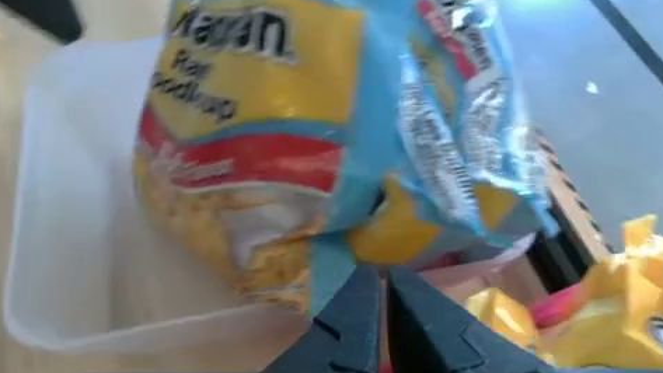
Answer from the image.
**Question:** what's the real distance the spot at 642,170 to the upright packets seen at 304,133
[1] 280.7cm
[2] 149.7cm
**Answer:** 2

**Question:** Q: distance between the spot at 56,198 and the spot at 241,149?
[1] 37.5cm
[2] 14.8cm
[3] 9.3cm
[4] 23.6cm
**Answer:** 2

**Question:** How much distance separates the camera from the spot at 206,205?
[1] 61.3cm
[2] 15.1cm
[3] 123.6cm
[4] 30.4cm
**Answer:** 2

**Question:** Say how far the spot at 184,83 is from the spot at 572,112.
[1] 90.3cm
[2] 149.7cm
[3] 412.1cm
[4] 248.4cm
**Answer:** 2

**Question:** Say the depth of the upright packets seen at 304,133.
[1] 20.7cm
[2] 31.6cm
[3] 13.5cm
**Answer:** 3

